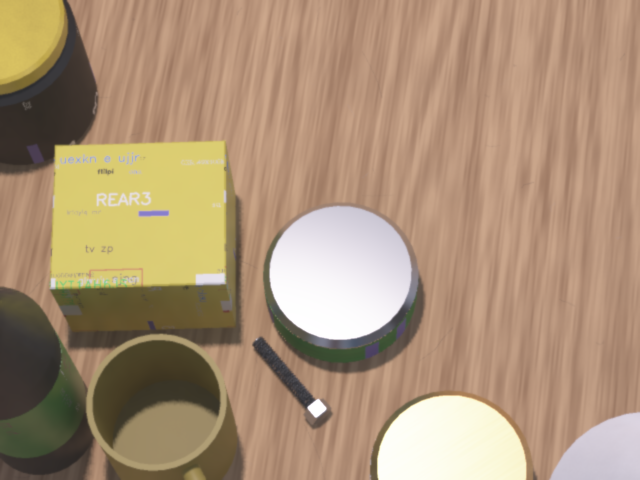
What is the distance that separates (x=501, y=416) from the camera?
851 millimetres

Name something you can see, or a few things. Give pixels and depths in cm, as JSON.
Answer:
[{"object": "box", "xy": [144, 236], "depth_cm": 85.0}]

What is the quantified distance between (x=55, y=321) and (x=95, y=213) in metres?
0.088

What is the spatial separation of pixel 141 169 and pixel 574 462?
1.077 feet

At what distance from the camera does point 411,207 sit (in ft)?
3.059

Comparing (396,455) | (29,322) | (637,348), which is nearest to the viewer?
(29,322)

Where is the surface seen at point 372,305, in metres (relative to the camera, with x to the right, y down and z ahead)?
(0.028, 0.035, 0.875)

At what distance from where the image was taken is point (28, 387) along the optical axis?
2.470 feet

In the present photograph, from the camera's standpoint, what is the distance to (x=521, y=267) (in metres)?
0.918

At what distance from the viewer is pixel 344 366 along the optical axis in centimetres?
89.9

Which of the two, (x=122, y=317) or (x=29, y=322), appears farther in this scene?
(x=122, y=317)

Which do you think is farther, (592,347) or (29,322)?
(592,347)

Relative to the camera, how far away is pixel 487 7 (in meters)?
0.978

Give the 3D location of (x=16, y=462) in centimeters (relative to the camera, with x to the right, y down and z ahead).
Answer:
(-16.0, 11.8, 85.8)

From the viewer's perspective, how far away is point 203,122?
955 mm

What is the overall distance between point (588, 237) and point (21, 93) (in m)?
0.326

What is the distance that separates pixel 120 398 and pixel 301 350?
0.102 metres

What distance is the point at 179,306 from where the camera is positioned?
872 mm
